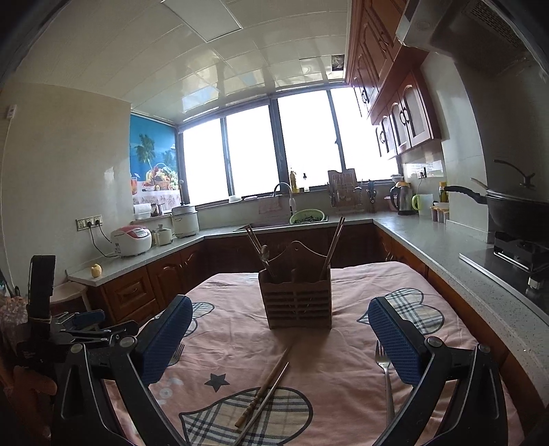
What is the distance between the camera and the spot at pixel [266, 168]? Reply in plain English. From the viewpoint of this photo, the spot at pixel [266, 168] is 2.16 m away.
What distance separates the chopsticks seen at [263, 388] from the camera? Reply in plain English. Seen from the camera, the chopsticks seen at [263, 388] lies at a depth of 0.25 m.
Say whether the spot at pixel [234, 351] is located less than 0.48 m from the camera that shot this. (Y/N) Y
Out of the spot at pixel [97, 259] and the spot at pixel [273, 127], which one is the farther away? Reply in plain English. Of the pair the spot at pixel [97, 259] and the spot at pixel [273, 127], the one farther out is the spot at pixel [273, 127].
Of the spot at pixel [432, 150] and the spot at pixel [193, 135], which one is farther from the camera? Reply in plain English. Comparing the spot at pixel [193, 135] with the spot at pixel [432, 150], the object at greater depth is the spot at pixel [193, 135].
